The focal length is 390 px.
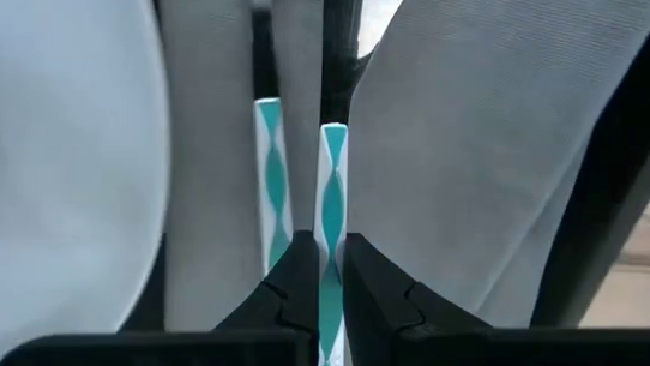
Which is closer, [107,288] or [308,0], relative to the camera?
[308,0]

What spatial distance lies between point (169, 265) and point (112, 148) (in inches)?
1.74

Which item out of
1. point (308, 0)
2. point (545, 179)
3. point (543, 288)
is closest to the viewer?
point (308, 0)

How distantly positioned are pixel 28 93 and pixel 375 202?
0.363 feet

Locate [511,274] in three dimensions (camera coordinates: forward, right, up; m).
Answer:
(0.138, 0.064, -0.032)

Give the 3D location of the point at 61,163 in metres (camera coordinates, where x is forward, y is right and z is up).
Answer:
(0.120, -0.085, 0.006)

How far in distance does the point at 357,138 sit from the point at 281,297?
61 millimetres

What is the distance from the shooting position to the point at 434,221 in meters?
0.13

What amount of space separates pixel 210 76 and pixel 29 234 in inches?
3.56

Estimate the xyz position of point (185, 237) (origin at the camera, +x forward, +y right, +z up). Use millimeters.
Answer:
(128, -47, -18)

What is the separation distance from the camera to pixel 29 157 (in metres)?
0.12

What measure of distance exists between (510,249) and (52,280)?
0.17 meters

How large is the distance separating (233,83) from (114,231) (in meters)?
0.07

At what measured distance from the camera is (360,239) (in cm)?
10.2

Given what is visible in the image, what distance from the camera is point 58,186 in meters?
0.12

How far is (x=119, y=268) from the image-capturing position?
0.423 ft

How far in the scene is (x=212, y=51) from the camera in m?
0.11

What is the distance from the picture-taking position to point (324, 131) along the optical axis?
11.1 cm

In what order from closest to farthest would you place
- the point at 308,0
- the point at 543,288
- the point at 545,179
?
the point at 308,0, the point at 545,179, the point at 543,288

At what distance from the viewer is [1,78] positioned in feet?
0.35

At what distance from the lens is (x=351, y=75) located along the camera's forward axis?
10.8cm

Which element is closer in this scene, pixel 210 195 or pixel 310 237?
pixel 310 237
